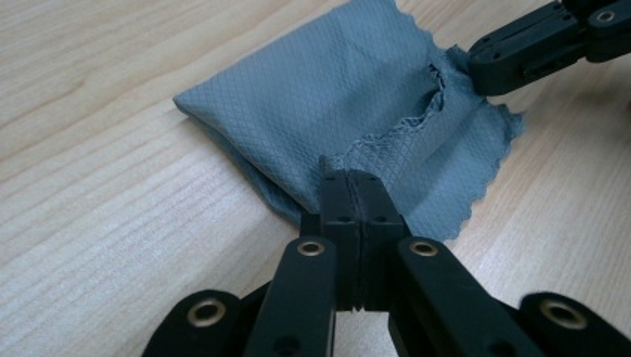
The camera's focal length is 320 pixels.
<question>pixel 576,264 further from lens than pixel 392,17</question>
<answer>Nope</answer>
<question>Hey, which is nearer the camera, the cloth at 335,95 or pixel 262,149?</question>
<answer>Pixel 262,149</answer>
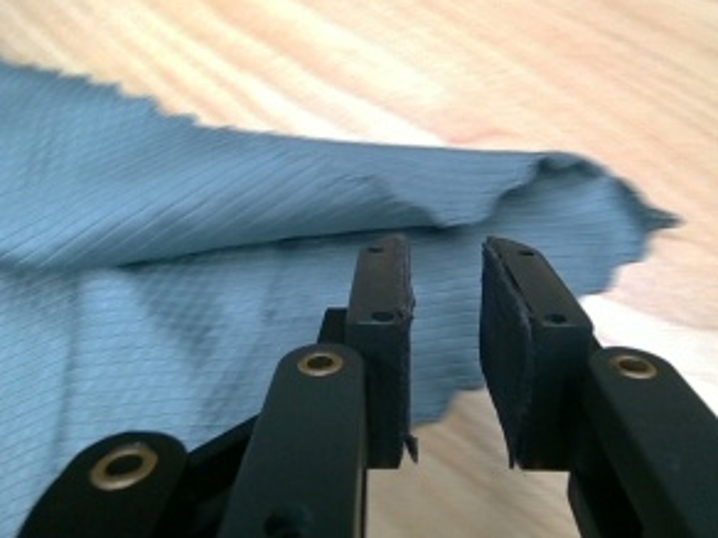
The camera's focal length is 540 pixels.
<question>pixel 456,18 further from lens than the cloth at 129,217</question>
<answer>Yep</answer>
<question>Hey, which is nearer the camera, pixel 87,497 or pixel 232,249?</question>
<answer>Pixel 87,497</answer>
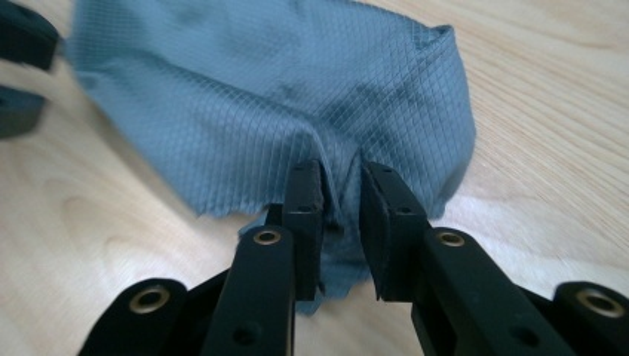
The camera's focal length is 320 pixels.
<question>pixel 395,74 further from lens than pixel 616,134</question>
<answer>Nope</answer>
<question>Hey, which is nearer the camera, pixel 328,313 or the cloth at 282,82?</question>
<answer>Pixel 328,313</answer>
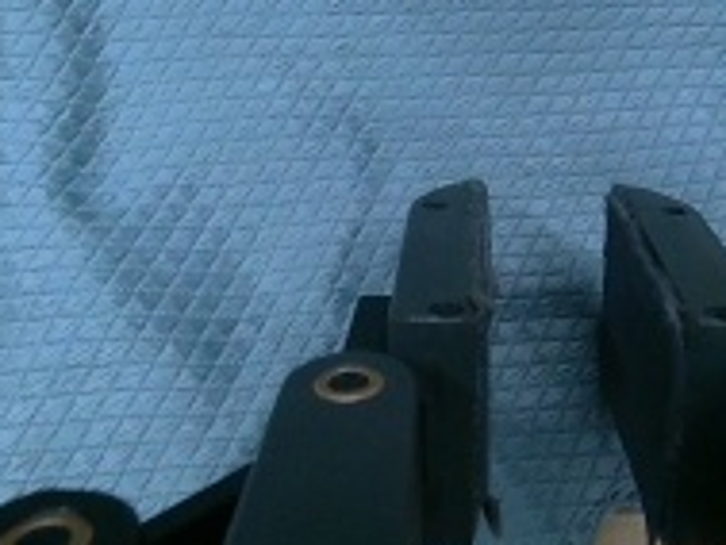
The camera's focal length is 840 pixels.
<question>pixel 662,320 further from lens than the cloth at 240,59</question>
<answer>Nope</answer>
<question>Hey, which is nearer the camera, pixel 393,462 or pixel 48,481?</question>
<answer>Pixel 393,462</answer>
